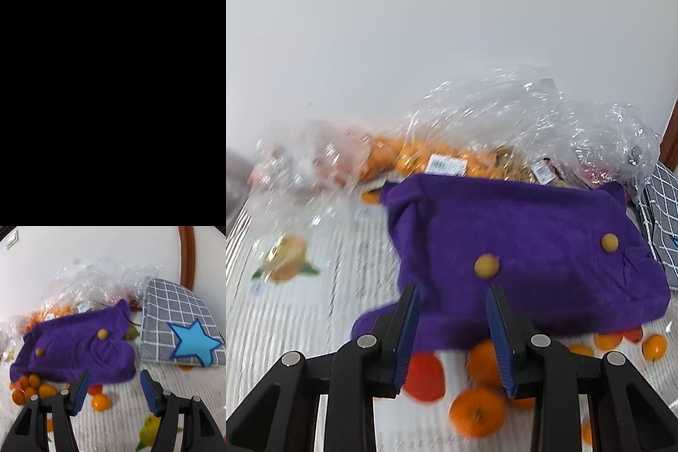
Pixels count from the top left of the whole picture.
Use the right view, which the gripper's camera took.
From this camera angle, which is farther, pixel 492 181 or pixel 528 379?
pixel 492 181

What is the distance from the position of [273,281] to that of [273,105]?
33.3 centimetres

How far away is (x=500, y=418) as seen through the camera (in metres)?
0.146

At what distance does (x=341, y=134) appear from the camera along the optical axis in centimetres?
32.0

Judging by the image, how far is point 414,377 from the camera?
0.187 meters

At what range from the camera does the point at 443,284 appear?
0.255 meters

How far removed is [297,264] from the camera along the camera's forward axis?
0.246 metres

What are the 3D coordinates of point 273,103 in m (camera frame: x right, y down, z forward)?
(-0.325, -0.223, 0.342)

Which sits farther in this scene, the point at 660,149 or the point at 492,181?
the point at 660,149

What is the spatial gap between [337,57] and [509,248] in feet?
1.308

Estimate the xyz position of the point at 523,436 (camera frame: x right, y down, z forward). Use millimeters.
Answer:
(60, 176, 154)

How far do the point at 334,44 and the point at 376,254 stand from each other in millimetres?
346

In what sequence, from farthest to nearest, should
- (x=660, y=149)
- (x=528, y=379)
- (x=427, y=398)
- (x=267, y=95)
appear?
(x=660, y=149) → (x=267, y=95) → (x=427, y=398) → (x=528, y=379)

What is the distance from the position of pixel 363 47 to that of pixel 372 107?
107mm

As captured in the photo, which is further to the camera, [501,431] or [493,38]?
[493,38]

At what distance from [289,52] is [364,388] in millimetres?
483

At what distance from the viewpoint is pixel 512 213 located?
352 mm

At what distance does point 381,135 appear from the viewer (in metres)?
0.400

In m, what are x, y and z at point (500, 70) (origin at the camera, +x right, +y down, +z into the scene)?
(0.079, -0.255, 0.359)

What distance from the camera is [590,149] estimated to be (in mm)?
394

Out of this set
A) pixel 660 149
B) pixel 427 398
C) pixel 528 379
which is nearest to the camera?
pixel 528 379

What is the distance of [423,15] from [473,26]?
0.084 metres

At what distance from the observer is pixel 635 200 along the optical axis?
0.385 metres
